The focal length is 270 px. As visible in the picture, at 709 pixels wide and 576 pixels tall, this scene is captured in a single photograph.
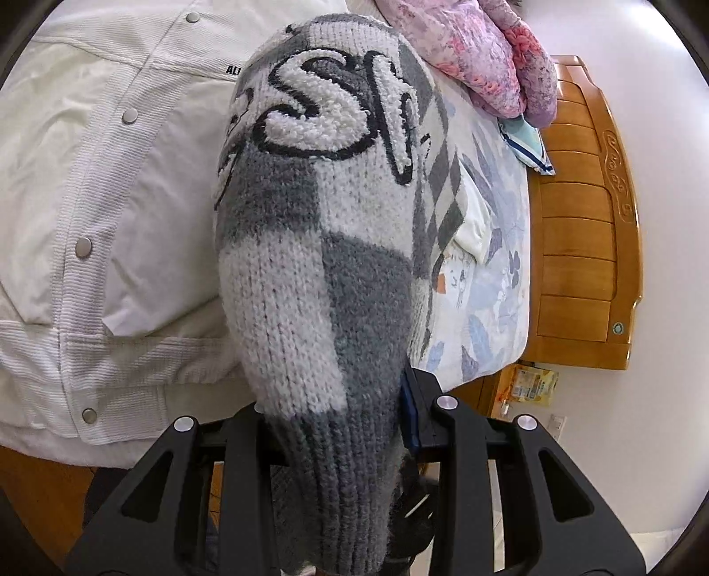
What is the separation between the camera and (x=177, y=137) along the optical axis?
15.5 centimetres

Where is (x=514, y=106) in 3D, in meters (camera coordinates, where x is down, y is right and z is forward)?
(-0.574, 0.522, 0.613)

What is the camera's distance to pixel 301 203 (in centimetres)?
6.4

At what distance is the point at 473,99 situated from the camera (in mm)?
597

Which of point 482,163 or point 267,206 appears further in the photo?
point 482,163

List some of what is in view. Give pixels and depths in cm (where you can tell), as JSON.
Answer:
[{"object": "grey-and-white sweater", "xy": [319, 231], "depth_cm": 6.5}, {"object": "white jacket", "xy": [89, 186]}]

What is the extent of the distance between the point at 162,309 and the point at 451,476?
195 mm

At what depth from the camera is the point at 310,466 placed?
0.203 ft

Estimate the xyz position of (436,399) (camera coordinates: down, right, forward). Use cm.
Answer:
(3.6, 2.6, 7.7)

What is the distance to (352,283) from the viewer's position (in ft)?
0.224

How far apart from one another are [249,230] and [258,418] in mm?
54

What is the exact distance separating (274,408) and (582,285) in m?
1.285

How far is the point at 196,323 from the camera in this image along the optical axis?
0.585 ft

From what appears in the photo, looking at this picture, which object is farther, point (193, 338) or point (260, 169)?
point (193, 338)

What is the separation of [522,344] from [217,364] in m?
1.051

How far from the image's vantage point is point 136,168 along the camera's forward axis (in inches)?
5.32

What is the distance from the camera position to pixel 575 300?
0.869 m

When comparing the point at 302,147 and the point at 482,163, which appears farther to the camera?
the point at 482,163
